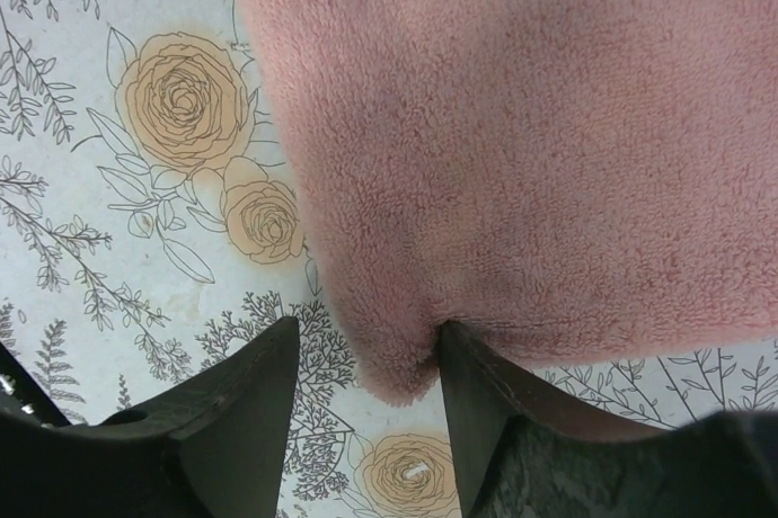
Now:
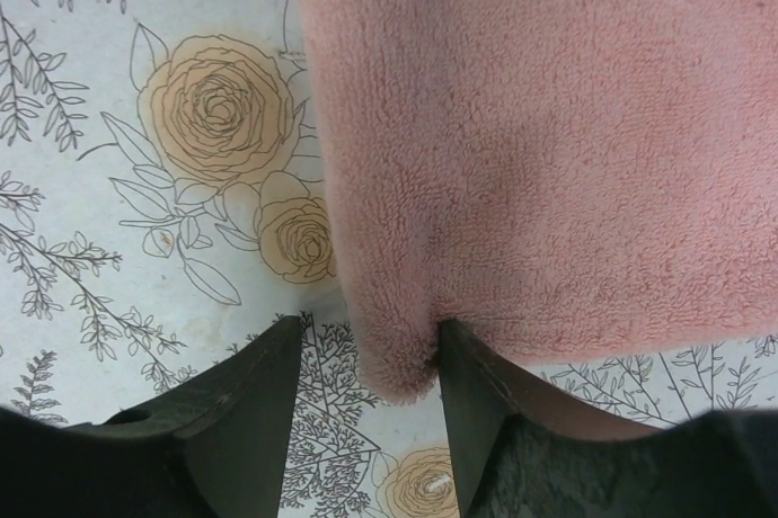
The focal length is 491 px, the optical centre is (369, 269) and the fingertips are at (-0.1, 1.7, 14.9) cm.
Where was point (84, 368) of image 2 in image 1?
[88, 336]
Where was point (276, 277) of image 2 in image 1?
[244, 257]
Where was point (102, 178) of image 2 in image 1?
[91, 167]
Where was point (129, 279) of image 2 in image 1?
[119, 258]
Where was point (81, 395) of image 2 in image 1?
[88, 361]
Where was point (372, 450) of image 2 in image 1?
[346, 431]
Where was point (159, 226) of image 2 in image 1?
[140, 210]
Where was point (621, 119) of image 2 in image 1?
[592, 107]
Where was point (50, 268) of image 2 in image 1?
[56, 247]
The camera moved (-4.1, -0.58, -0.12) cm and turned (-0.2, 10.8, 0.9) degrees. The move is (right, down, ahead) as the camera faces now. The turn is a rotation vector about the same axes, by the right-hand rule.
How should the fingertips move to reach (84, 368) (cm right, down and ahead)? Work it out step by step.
Same point in image 1: (88, 336)
Lens distortion: small
Corrected for the turn = (88, 336) rotated by (0.2, -10.8, -0.9) degrees = (-50, 349)
Parallax in x = -50 - 84 = -134 px
Pixels from centre = -50 - 369 = -419 px
Depth = (focal length · move right - pixels from centre · move ahead) / parallax = (491 · (-4.1) - (-419) · (-0.12)) / (-134) = (-2013.1 - 50.28) / (-134) = -2063.38 / (-134) = 15.4 cm
Right of the camera ≈ -9.1 cm
Down from the camera ≈ 3.2 cm
From the fingertips = (right, down, depth) - fingertips = (-9.1, 3.2, 15.4) - (-0.1, 1.7, 14.9) = (-9.0, 1.5, 0.5) cm
If I closed now, would that point be between the fingertips? no
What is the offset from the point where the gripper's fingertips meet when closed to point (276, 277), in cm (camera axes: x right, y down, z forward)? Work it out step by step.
Same point in image 1: (244, 257)
Lens distortion: small
Corrected for the turn = (244, 257) rotated by (0.2, -10.8, -0.9) degrees = (139, 257)
Parallax in x = 139 - 276 = -137 px
Pixels from centre = 139 - 369 = -230 px
Depth = (focal length · move right - pixels from centre · move ahead) / parallax = (491 · (-4.1) - (-230) · (-0.12)) / (-137) = (-2013.1 - 27.6) / (-137) = -2040.7 / (-137) = 14.9 cm
Right of the camera = (x - centre x) · depth / focal length = (276 - 369) · 14.9 / 491 = -2.8 cm
Down from the camera = (y - centre y) · depth / focal length = (277 - 269) · 14.9 / 491 = 0.2 cm
From the fingertips = (right, down, depth) - fingertips = (-2.8, 0.2, 14.9) - (-0.1, 1.7, 14.9) = (-2.7, -1.5, 0.0) cm
If I closed now, would that point be between the fingertips? maybe
